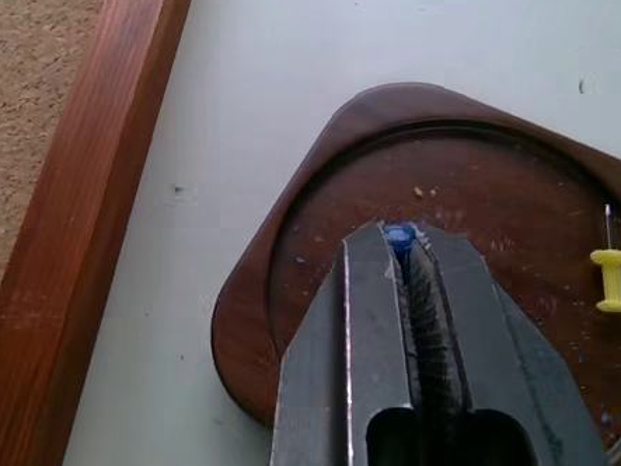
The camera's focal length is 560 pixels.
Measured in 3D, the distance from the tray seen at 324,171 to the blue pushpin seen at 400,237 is 3.3 cm.
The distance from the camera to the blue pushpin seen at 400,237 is 8.9 cm.
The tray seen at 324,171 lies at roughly 11.7 cm from the camera.
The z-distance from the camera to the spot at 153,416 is 11.1 cm.
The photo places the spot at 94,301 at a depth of 11.5 cm.
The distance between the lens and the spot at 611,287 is 10.6 cm.
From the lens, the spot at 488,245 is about 11.3 cm away.
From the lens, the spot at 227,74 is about 13.6 cm away.
